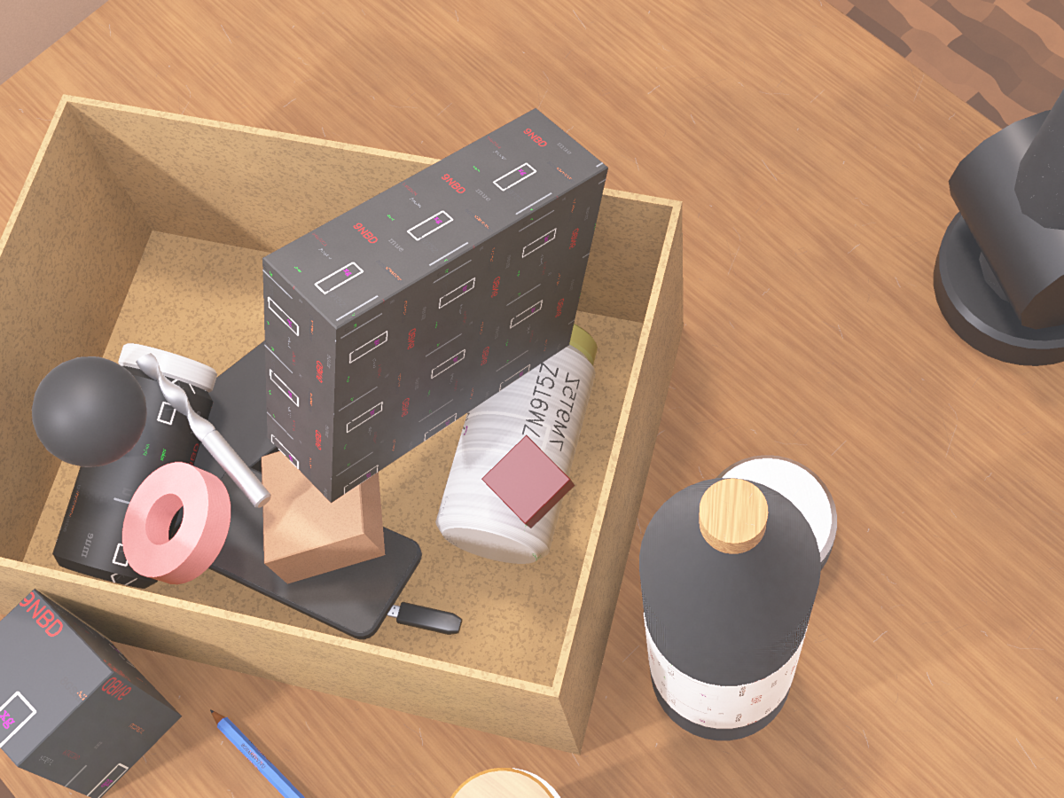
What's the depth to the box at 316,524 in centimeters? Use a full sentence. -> The distance between the lens and the box at 316,524 is 92.7 cm.
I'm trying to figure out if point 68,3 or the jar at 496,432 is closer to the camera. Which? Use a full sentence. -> The nearer to the camera, of point 68,3 and the jar at 496,432, is the jar at 496,432.
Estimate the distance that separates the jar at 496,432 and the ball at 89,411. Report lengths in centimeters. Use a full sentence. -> The ball at 89,411 lies at a distance from the jar at 496,432 of about 24.4 cm.
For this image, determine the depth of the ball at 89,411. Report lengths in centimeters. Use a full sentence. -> The z-distance from the camera to the ball at 89,411 is 88.9 cm.
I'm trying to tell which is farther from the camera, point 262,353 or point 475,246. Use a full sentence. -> As for point 262,353 and point 475,246, the farther away is point 262,353.
